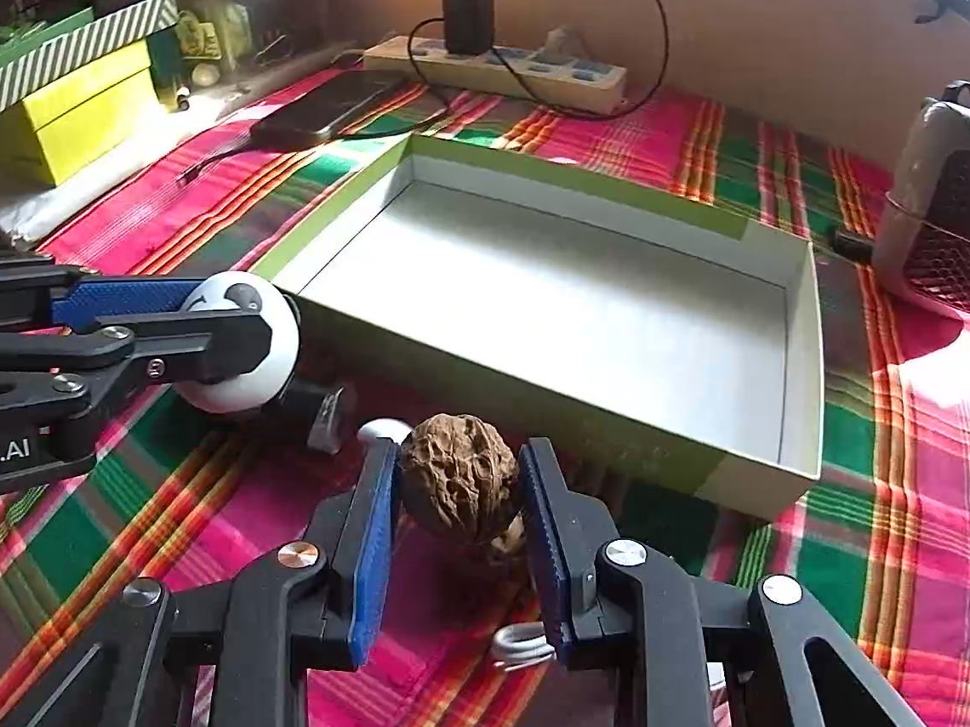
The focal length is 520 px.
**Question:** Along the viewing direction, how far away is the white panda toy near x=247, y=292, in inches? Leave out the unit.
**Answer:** 6.0

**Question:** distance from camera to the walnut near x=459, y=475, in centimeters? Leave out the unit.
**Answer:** 10.4

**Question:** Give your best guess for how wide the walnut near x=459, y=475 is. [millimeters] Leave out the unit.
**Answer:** 25

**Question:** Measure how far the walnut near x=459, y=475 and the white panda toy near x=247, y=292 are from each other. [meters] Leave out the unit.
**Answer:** 0.091

